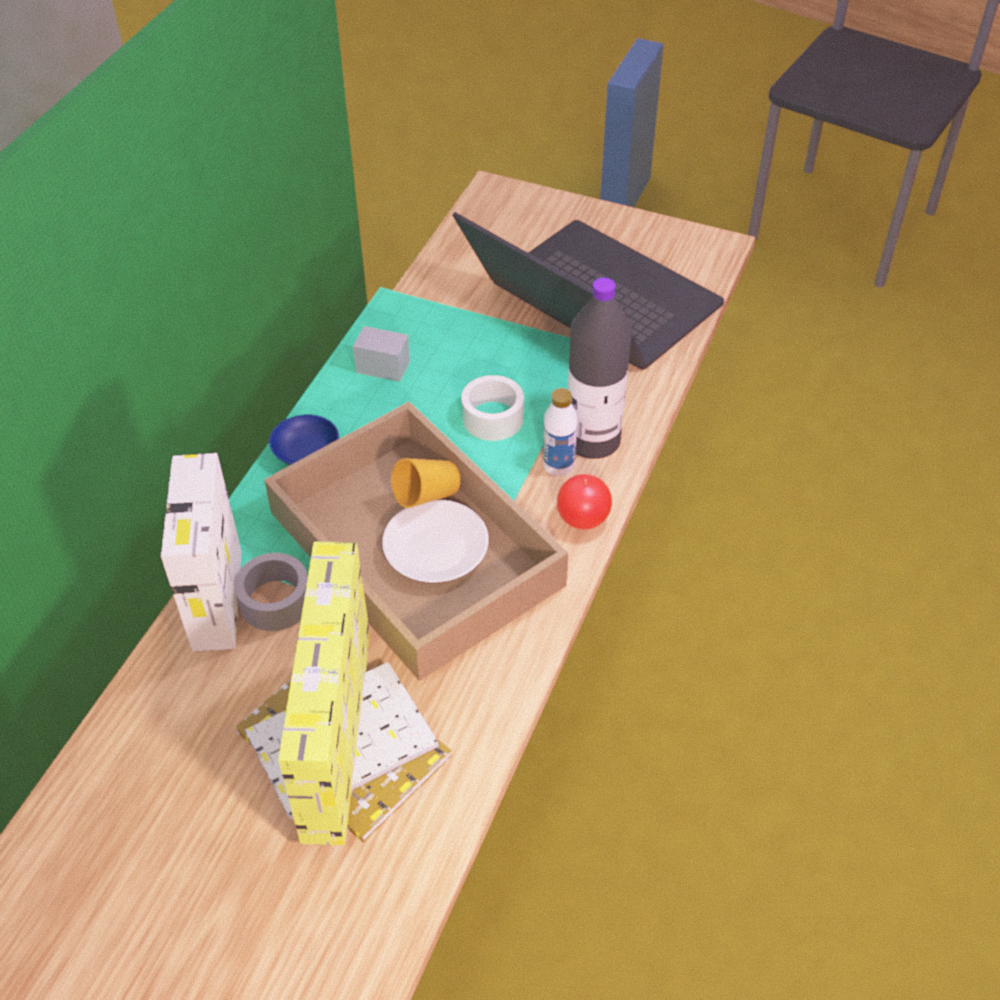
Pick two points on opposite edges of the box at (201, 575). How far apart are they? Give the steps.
Real size ≈ 26.9 cm
Endpoints: (201, 455), (201, 650)
Size in pixels = 650 - 455 = 195 px
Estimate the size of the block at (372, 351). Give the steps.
Real size ≈ 9.3 cm
Endpoints: (353, 348), (409, 359)
Size in pixels = sqrt((409 - 353)^2 + (359 - 348)^2) = 57 px
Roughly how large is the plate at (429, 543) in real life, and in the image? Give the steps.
Real size ≈ 15.0 cm
Endpoints: (386, 555), (485, 528)
Size in pixels = sqrt((485 - 386)^2 + (555 - 528)^2) = 103 px
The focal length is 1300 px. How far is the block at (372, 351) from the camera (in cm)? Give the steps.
Distance = focal length * real size / size in pixels = 1300 * 9.3 / 57 = 212.1 cm
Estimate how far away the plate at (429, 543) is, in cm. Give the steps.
Distance = focal length * real size / size in pixels = 1300 * 15.0 / 103 = 189.3 cm
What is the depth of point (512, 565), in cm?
187.3
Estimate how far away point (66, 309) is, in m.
1.895
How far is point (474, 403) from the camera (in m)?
2.079
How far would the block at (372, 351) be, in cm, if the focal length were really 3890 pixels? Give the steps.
Distance = focal length * real size / size in pixels = 3890 * 9.3 / 57 = 634.7 cm
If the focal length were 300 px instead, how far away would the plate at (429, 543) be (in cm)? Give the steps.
Distance = focal length * real size / size in pixels = 300 * 15.0 / 103 = 43.7 cm
